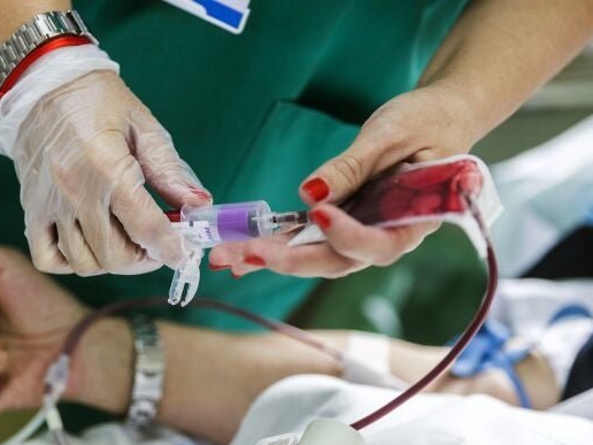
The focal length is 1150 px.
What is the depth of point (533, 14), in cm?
62.5
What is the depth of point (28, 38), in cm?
55.0
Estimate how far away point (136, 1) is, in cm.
61.6
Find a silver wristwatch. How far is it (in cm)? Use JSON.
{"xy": [23, 48], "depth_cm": 55.1}
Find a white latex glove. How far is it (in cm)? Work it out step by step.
Location: (93, 169)
Edge pixels: (40, 59), (141, 270)
Apparent span = √((141 - 40)² + (270 - 59)²) = 234 px
Actual span ≈ 11.2 cm
Distance = focal length · actual span / apparent span = 1150 · 11.2 / 234 = 55.0 cm
